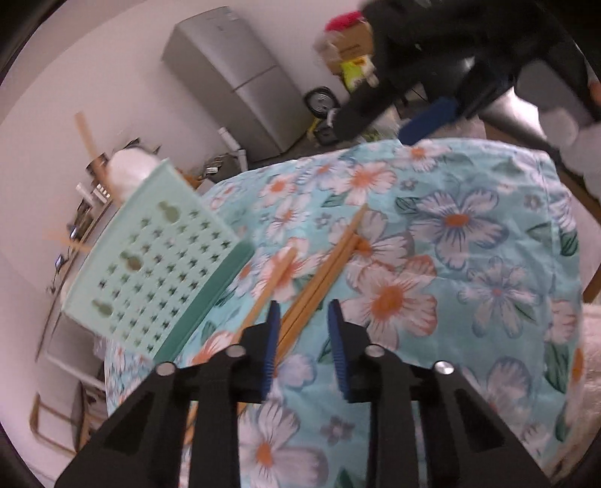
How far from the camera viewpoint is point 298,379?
126 millimetres

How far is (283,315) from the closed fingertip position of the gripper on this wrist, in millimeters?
40

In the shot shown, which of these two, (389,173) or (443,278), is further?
(389,173)

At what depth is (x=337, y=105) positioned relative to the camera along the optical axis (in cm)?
144.3

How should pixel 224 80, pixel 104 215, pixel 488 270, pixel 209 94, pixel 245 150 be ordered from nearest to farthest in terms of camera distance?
1. pixel 488 270
2. pixel 104 215
3. pixel 224 80
4. pixel 209 94
5. pixel 245 150

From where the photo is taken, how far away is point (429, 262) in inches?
5.04

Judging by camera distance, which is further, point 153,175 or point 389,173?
point 389,173

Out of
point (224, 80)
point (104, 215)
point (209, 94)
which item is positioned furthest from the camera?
point (209, 94)

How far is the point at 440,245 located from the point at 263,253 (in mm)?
165

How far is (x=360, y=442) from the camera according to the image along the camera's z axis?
0.08m

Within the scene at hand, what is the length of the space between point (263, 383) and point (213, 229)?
18.4 cm

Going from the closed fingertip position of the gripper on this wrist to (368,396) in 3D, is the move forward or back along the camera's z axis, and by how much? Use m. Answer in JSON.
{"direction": "back", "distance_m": 0.064}

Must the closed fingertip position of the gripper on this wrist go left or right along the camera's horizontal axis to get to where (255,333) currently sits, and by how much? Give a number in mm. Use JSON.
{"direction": "left", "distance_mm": 19}

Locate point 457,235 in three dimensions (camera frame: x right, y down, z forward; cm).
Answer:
(10.2, -1.1, 12.5)

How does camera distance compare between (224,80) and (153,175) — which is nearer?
(153,175)

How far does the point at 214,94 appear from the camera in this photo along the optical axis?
1578mm

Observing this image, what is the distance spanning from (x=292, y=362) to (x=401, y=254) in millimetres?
101

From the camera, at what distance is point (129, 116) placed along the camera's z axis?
4.530ft

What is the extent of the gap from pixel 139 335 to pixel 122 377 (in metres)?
0.14

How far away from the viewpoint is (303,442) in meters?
0.10

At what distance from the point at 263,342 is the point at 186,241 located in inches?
6.26

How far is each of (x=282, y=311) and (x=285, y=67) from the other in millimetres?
2322

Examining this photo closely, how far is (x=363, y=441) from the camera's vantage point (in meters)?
0.08

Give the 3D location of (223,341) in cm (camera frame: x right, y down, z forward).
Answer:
(-6.5, 7.4, 17.6)

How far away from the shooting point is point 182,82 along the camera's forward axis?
156.1 cm

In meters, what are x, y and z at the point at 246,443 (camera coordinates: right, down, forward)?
(-0.035, 0.124, 0.109)

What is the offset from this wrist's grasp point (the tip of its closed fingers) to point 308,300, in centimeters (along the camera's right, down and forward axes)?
(0.6, -0.1, 2.9)
